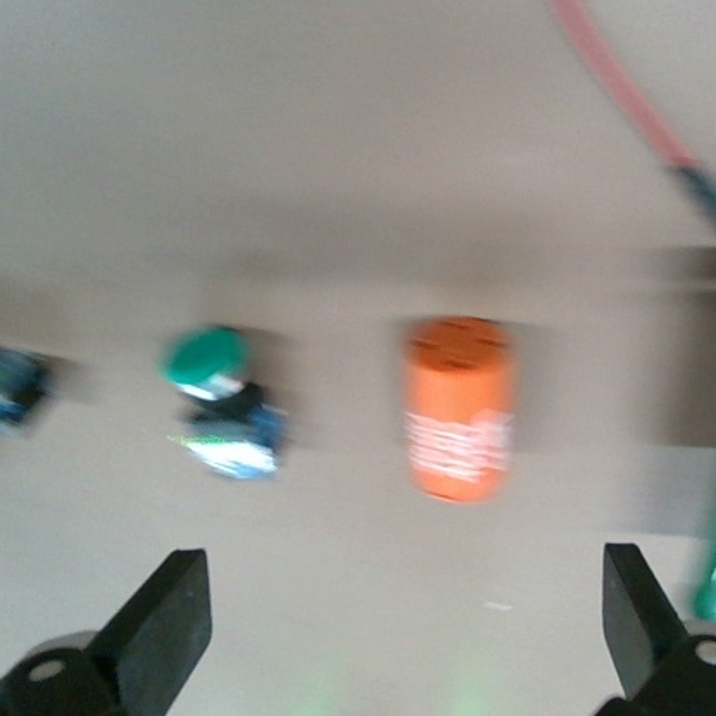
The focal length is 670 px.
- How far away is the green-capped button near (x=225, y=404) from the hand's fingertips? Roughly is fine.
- 0.19 m
